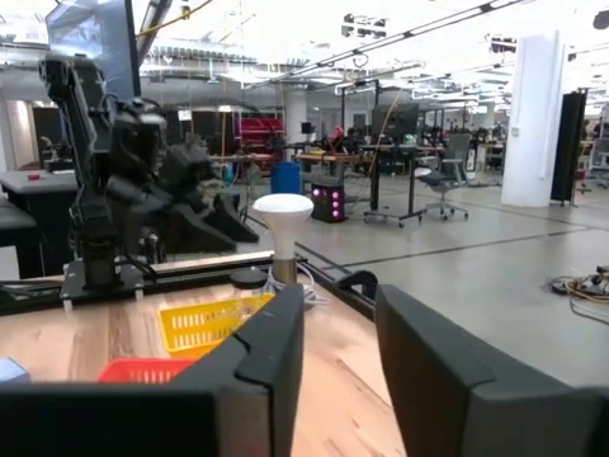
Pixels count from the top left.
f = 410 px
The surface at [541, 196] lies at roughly 523 centimetres from the camera.
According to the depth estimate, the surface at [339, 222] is 519 centimetres from the camera.
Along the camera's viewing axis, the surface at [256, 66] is 526 centimetres out.
